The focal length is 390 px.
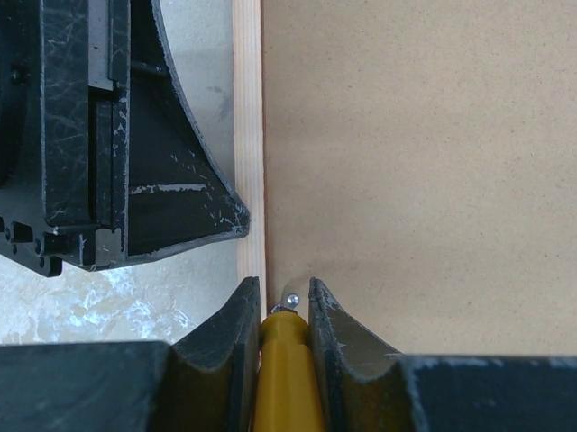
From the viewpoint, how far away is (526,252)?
7.49 inches

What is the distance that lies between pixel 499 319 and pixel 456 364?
187 millimetres

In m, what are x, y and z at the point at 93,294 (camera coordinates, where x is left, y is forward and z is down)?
(0.110, 0.219, 0.044)

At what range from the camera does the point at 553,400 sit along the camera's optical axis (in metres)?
0.031

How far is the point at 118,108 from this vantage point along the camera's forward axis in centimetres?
10.3

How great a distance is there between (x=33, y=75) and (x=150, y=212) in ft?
0.179

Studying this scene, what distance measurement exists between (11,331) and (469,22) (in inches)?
11.76

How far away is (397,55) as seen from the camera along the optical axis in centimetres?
19.3

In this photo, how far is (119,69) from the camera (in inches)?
3.98

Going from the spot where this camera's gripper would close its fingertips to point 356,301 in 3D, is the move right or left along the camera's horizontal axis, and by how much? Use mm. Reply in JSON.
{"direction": "right", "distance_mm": 35}

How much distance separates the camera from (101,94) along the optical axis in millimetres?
101

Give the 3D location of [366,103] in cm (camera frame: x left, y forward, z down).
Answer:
(-3.9, 19.5, -5.6)

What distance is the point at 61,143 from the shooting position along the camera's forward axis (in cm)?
9.0

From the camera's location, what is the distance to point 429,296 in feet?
0.639

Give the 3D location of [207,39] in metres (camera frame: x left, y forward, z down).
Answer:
(0.043, 0.209, -0.094)

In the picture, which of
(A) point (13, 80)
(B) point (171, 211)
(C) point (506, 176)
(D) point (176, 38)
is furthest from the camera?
(D) point (176, 38)

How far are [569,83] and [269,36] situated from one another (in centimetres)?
14.8

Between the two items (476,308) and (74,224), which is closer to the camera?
(74,224)

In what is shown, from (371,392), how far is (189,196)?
0.116 metres

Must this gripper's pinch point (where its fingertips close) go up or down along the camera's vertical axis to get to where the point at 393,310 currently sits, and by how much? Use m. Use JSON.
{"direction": "down", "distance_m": 0.019}

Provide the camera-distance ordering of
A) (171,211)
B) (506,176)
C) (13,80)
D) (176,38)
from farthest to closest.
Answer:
(176,38)
(506,176)
(171,211)
(13,80)

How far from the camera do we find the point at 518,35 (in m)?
0.188

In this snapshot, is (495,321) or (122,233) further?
(495,321)

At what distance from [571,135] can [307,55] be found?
134 millimetres

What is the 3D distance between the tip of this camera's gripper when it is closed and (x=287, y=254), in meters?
0.053

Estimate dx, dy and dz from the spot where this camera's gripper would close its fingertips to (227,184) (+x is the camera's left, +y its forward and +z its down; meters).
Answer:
(0.025, 0.015, -0.042)

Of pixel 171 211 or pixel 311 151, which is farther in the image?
pixel 311 151
